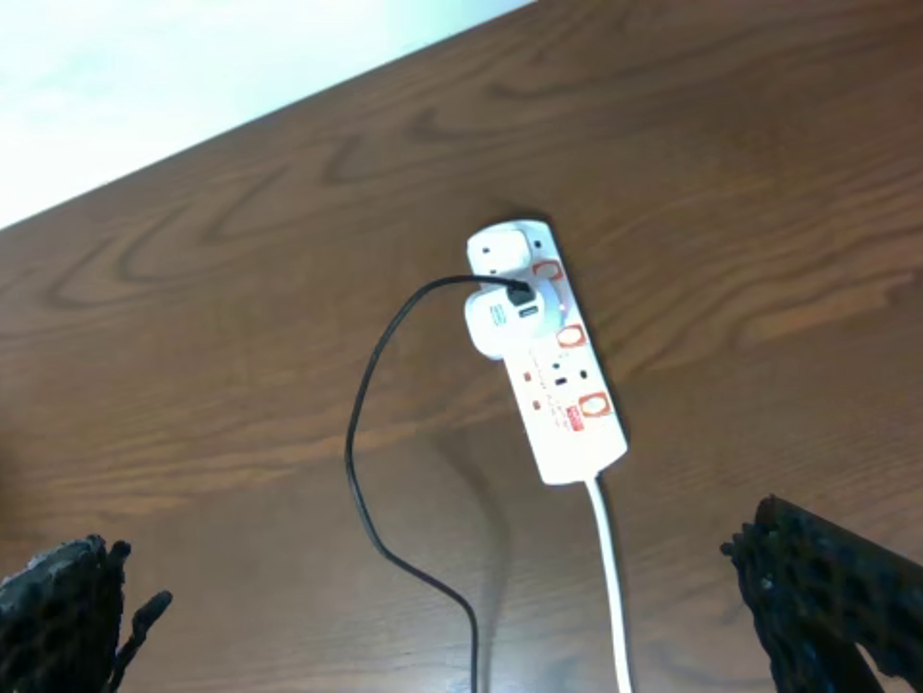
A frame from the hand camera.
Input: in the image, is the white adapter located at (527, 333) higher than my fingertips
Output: Yes.
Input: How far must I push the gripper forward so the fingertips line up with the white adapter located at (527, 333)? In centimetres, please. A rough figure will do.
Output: 34 centimetres along the approach axis.
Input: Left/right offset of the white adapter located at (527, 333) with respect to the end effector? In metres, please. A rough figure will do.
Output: Should be 0.08 metres right.
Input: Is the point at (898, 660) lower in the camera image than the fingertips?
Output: Yes.
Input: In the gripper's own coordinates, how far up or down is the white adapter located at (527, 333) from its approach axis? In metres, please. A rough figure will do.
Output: It's 0.11 metres down.
